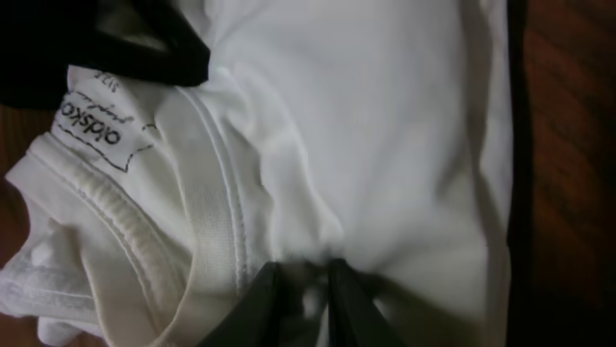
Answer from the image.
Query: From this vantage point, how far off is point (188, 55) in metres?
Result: 0.116
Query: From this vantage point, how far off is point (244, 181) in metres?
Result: 0.092
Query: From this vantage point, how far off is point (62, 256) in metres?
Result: 0.107
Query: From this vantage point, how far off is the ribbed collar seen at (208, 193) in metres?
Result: 0.093
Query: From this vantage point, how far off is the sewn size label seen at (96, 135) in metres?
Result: 0.111
